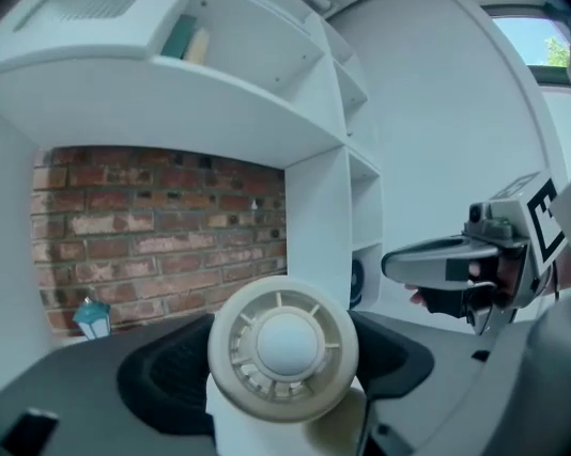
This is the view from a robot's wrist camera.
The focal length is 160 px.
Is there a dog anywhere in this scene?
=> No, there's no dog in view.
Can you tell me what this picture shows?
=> A gripper's view of a round cream object held between dark fingers, with white shelving, a patch of brick wall, a small teal lantern and another hand-held device around it.
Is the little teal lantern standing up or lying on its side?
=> The lantern is roughly upright, leaning slightly.
Which lies at a shorter distance from the camera: the spot at pixel column 407, row 113 or the point seen at column 283, row 348?
=> The nearer one is the point seen at column 283, row 348.
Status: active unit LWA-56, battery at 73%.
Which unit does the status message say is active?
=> The active unit is LWA-56.
